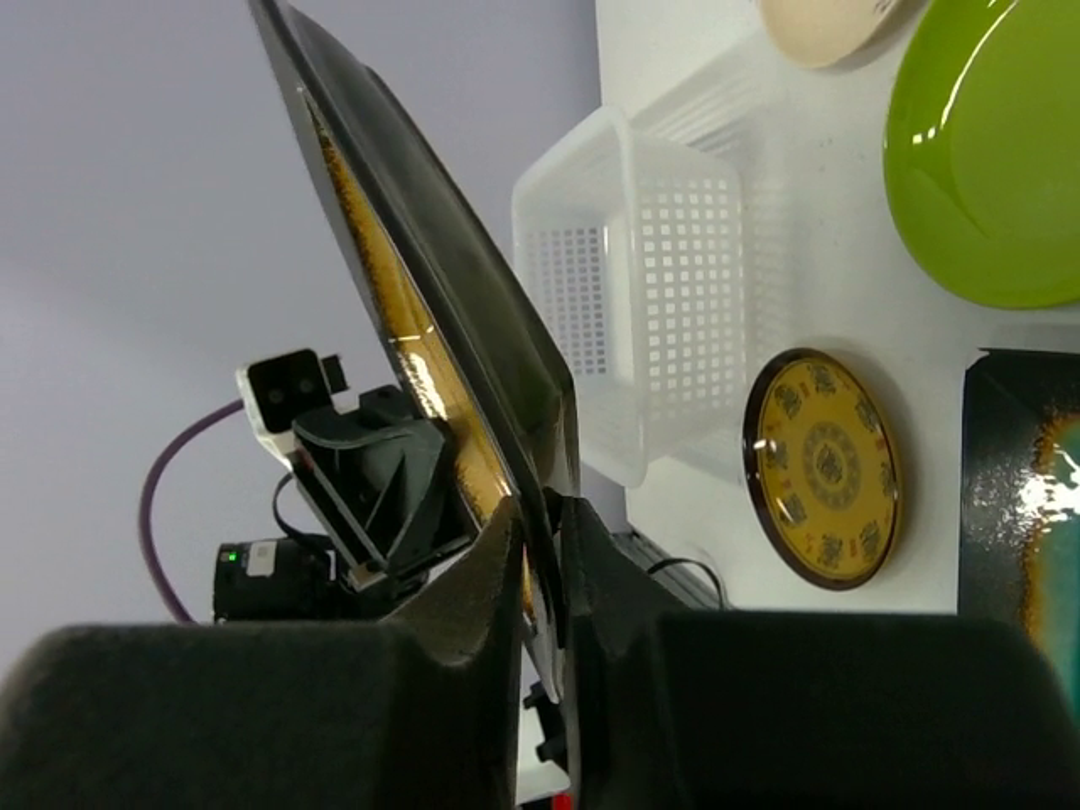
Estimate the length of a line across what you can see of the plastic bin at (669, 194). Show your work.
Physical size: about 24.2 cm
Opposite edges: (623, 118), (637, 485)
Size in the image = sqrt((637 - 623)^2 + (485 - 118)^2) = 367 px
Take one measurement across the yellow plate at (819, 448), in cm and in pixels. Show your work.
Physical size: about 14.7 cm
Opposite edges: (798, 350), (846, 588)
Size in the image = sqrt((846 - 798)^2 + (588 - 350)^2) = 243 px
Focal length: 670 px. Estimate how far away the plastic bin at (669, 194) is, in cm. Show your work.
Depth = focal length * physical size / size in the image = 670 * 24.2 / 367 = 44.2 cm
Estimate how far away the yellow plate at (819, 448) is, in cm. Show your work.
Depth = focal length * physical size / size in the image = 670 * 14.7 / 243 = 40.5 cm
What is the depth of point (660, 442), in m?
0.45
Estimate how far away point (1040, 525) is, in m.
0.27
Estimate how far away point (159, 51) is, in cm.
64.7
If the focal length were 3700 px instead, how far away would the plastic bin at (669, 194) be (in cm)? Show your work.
Depth = focal length * physical size / size in the image = 3700 * 24.2 / 367 = 244.0 cm
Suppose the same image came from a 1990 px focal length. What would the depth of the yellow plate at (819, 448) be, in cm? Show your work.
Depth = focal length * physical size / size in the image = 1990 * 14.7 / 243 = 120.4 cm
